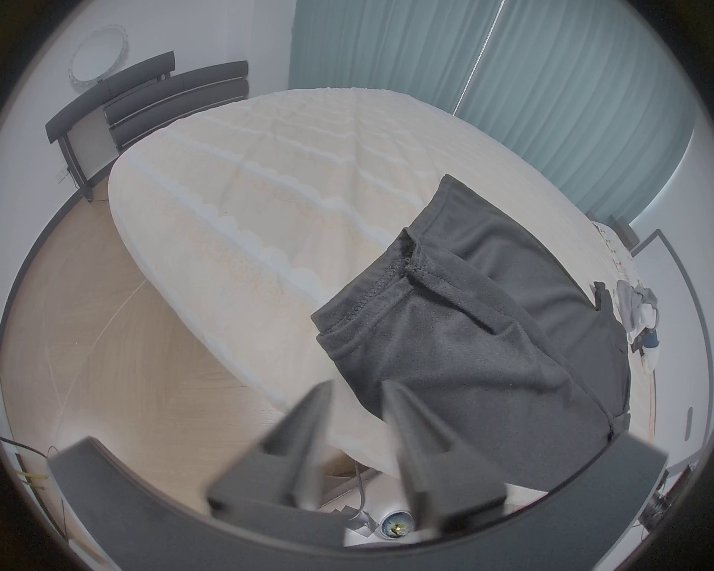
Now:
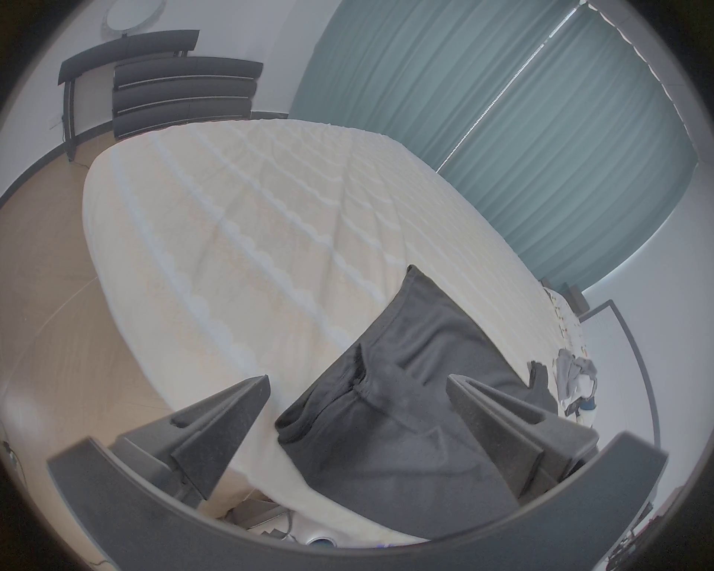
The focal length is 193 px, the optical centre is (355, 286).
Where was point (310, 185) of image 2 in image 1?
[322, 128]
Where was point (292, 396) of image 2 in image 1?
[332, 291]
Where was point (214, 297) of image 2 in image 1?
[241, 214]
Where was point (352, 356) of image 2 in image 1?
[398, 248]
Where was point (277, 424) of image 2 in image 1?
[315, 318]
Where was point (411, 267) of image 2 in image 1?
[444, 176]
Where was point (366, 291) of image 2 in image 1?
[400, 198]
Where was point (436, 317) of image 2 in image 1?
[483, 220]
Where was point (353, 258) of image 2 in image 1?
[379, 173]
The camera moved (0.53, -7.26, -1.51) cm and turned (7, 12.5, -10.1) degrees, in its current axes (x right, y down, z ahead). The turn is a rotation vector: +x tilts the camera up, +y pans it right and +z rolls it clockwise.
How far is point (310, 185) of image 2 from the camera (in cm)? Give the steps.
In image 1: (322, 128)
Lens distortion: too large to triangulate
Depth ~ 30.0 cm
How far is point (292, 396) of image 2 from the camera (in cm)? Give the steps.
In image 1: (332, 291)
Lens distortion: too large to triangulate
Depth ~ 13.6 cm
